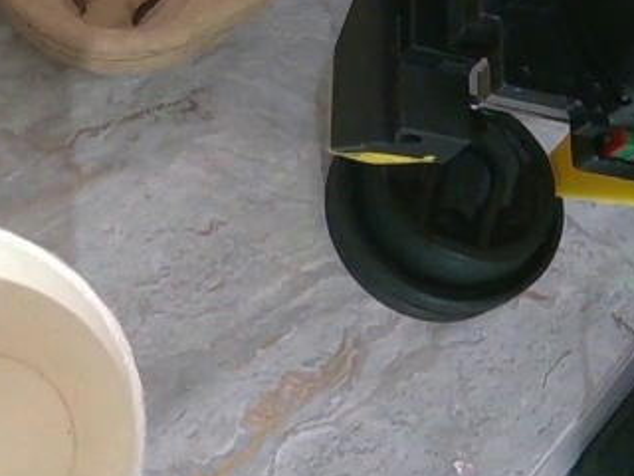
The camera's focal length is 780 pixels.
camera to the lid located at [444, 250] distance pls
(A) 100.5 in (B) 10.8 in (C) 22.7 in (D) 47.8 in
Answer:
B
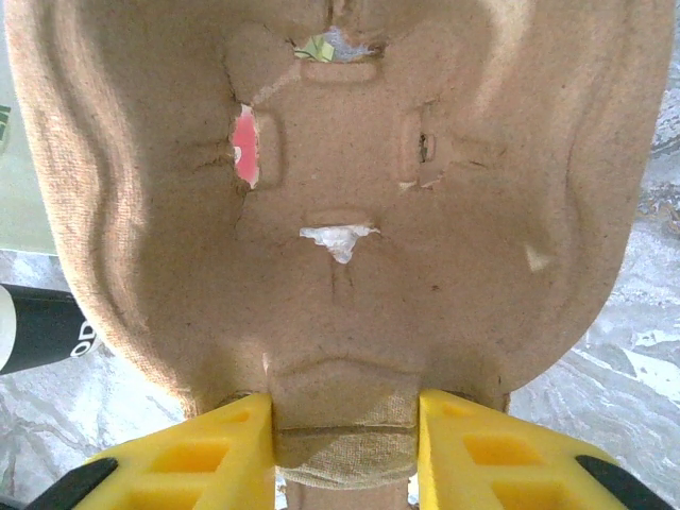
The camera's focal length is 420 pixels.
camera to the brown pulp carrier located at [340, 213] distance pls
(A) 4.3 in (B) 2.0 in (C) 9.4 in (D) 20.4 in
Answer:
A
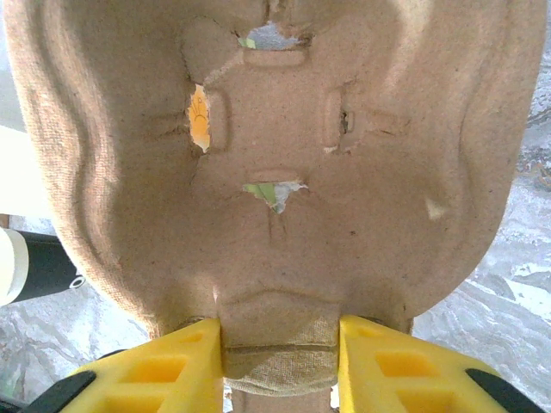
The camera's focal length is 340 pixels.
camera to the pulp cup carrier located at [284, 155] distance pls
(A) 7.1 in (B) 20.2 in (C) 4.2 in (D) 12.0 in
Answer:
C
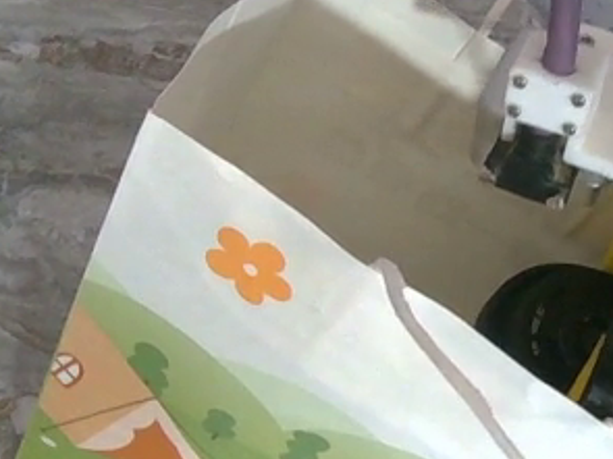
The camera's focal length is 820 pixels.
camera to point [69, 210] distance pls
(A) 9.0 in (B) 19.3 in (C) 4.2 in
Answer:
B
